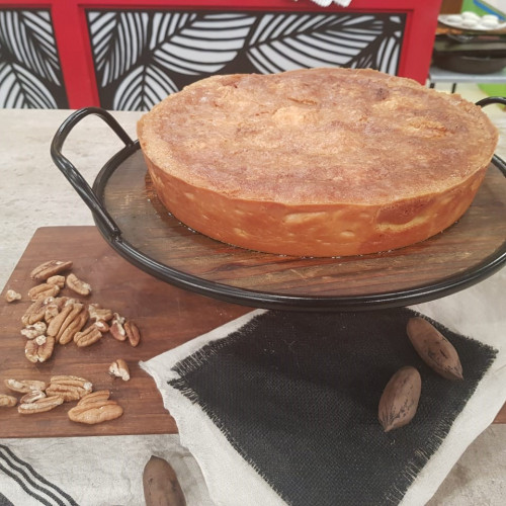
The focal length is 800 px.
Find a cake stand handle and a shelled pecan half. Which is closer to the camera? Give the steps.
Cake stand handle: pixel (77, 174), depth ≈ 49.7 cm
Shelled pecan half: pixel (50, 269), depth ≈ 60.8 cm
Comparison: 49.7 < 60.8
Answer: cake stand handle
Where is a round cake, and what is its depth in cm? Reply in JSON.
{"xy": [317, 159], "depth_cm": 51.8}
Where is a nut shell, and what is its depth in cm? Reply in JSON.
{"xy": [400, 399], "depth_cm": 50.6}
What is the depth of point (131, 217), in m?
0.54
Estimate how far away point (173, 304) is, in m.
0.59
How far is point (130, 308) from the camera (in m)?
0.58
